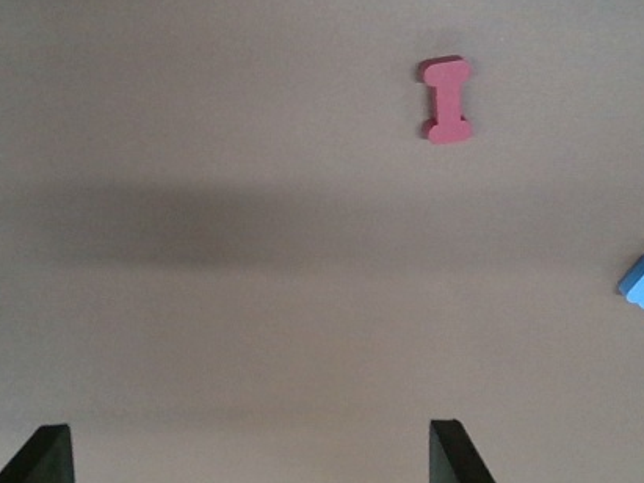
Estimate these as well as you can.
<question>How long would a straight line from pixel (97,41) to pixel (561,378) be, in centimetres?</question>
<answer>26.3</answer>
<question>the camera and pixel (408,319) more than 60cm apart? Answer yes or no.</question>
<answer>no</answer>
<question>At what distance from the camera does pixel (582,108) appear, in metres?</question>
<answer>0.240</answer>
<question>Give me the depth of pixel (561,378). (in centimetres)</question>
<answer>31.0</answer>
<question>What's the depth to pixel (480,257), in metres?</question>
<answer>0.270</answer>
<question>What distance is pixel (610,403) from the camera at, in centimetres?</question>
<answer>32.3</answer>
